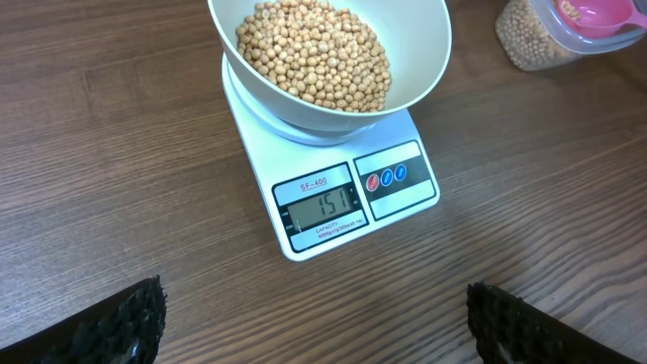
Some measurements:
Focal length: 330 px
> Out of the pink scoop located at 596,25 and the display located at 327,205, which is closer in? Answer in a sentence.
Comparing how far the pink scoop located at 596,25 and the display located at 327,205 are from the camera, the nearer is the display.
